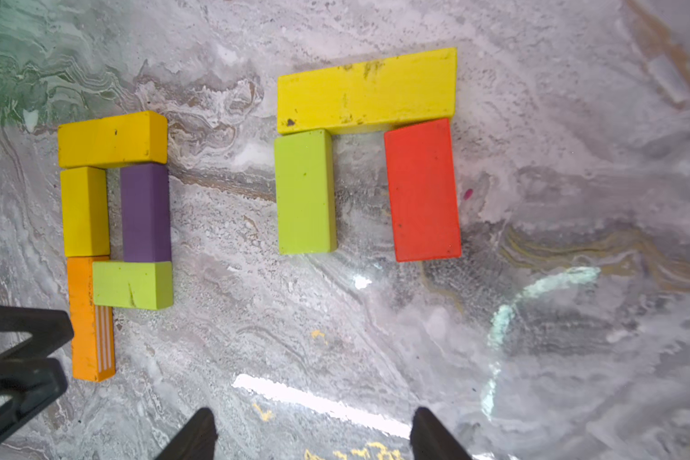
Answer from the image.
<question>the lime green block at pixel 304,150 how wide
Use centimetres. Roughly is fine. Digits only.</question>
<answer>3</answer>
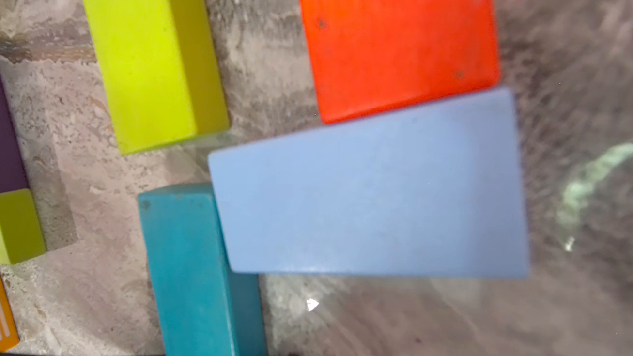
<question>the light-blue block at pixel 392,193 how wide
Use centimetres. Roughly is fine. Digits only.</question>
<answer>3</answer>
